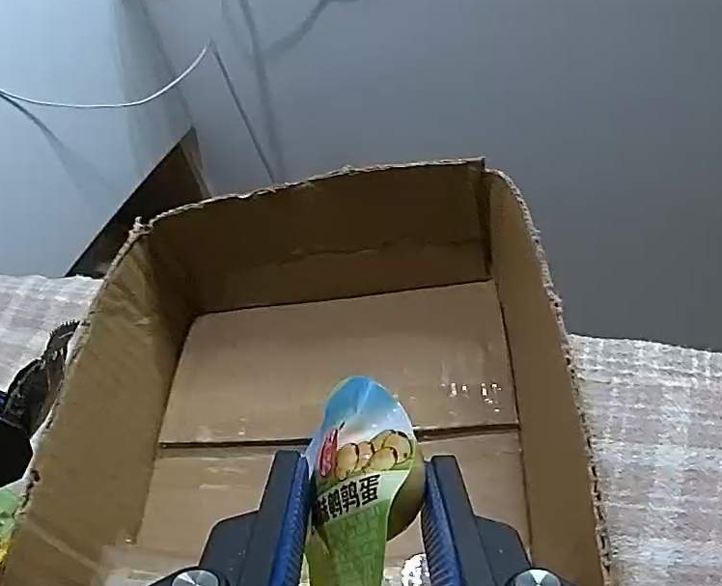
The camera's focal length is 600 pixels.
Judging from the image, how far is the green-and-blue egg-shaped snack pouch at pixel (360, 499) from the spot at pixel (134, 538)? 15.9 centimetres
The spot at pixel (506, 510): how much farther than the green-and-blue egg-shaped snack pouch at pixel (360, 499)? 9.4 centimetres
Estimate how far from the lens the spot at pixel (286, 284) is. 28.5 centimetres
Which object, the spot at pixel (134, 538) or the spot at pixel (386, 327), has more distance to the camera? The spot at pixel (386, 327)
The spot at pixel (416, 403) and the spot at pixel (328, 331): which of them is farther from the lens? The spot at pixel (328, 331)
